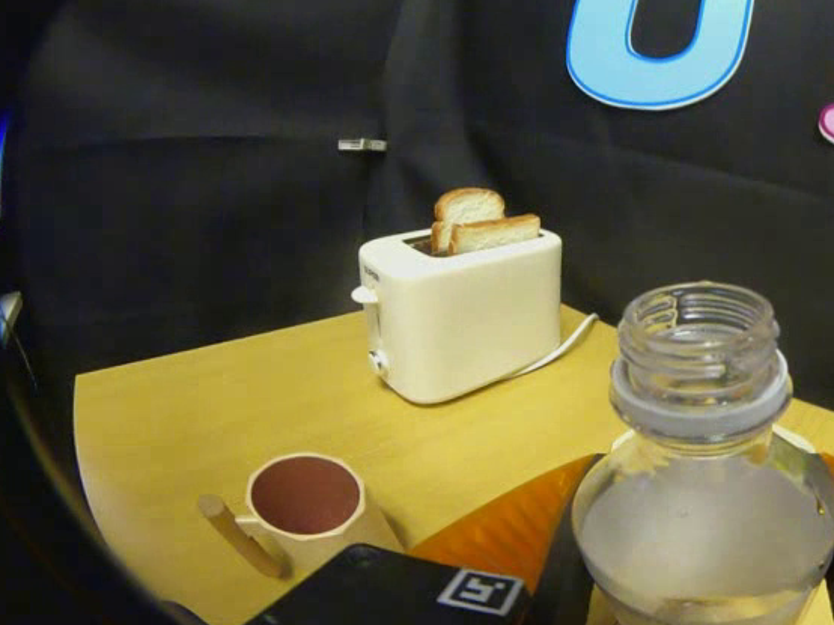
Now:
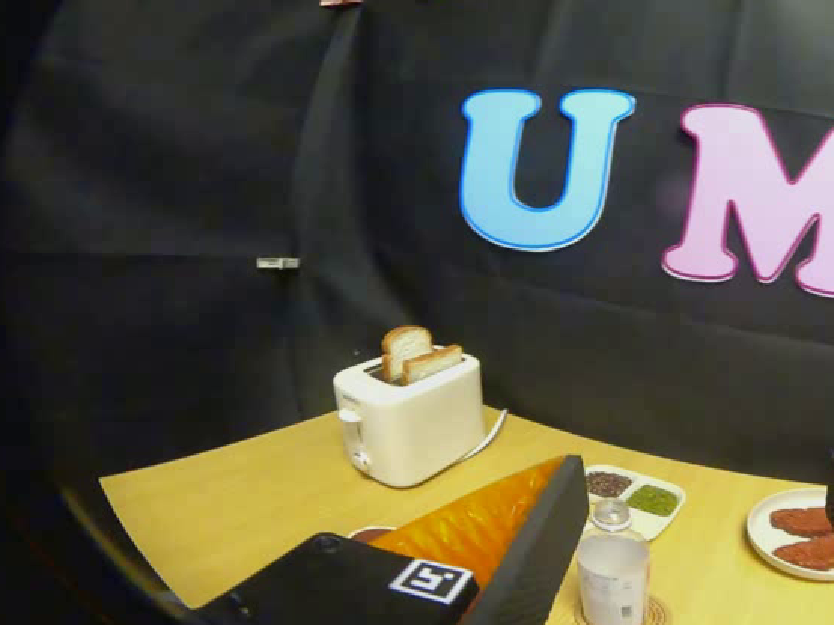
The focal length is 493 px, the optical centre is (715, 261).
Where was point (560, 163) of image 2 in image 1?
[690, 8]
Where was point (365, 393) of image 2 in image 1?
[393, 267]
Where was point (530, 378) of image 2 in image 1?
[632, 276]
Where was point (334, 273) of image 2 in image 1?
[425, 155]
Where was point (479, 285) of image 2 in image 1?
[584, 158]
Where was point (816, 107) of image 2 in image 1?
out of view
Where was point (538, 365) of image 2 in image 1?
[645, 259]
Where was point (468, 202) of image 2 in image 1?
[576, 58]
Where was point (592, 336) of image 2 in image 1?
[718, 225]
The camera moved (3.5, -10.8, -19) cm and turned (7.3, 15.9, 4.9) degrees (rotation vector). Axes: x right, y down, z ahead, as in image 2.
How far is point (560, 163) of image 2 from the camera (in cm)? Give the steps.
Same point in image 1: (690, 8)
Lens distortion: too large to triangulate
Estimated depth ≈ 77.6 cm
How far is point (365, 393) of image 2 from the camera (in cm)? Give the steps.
Same point in image 1: (393, 267)
Lens distortion: too large to triangulate
Estimated depth ≈ 46.9 cm
